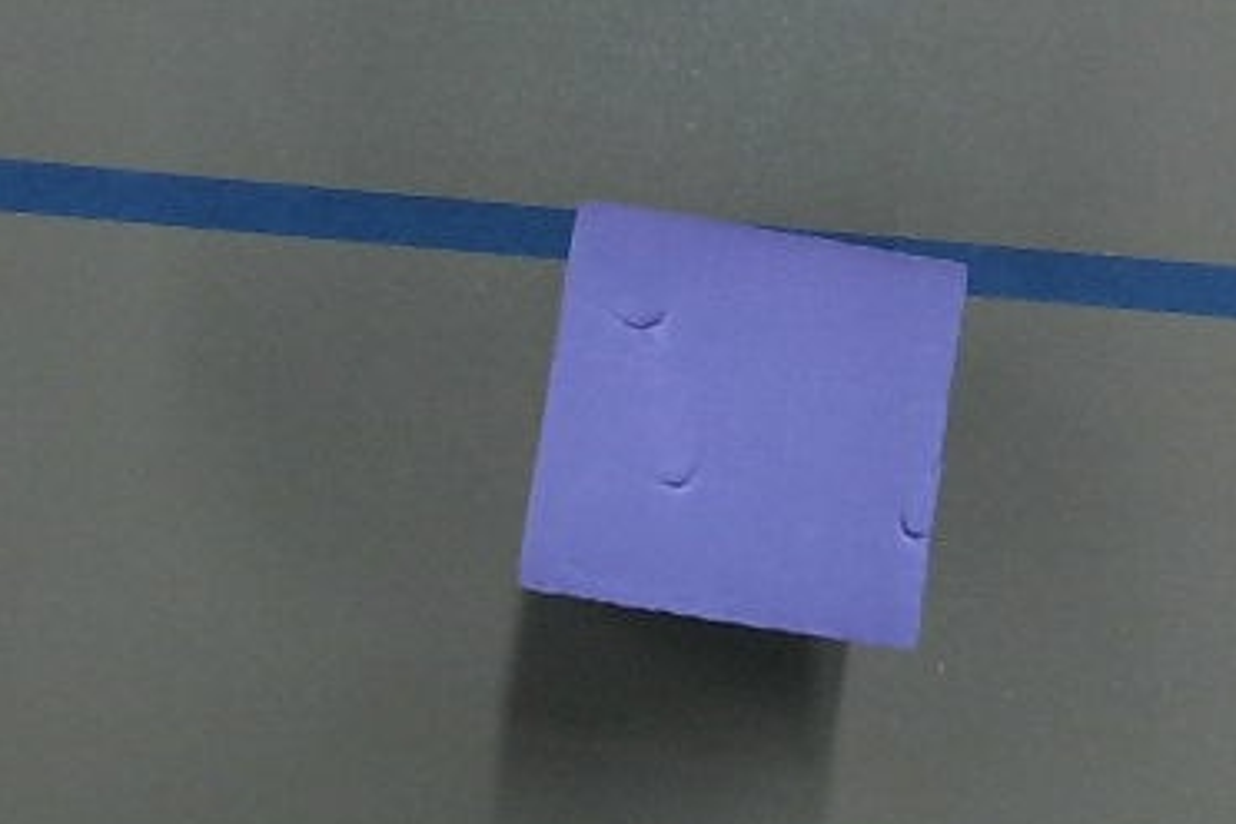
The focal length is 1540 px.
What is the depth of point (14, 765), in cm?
28.7
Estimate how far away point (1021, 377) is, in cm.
29.6
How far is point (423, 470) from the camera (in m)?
0.292
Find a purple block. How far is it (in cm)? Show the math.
Location: (742, 433)
Edges: (715, 620), (778, 232)
Size in pixels = √((778 − 715)² + (620 − 232)²) = 393 px
Real size ≈ 6.0 cm
Depth = focal length × real size / size in pixels = 1540 × 6.0 / 393 = 23.5 cm
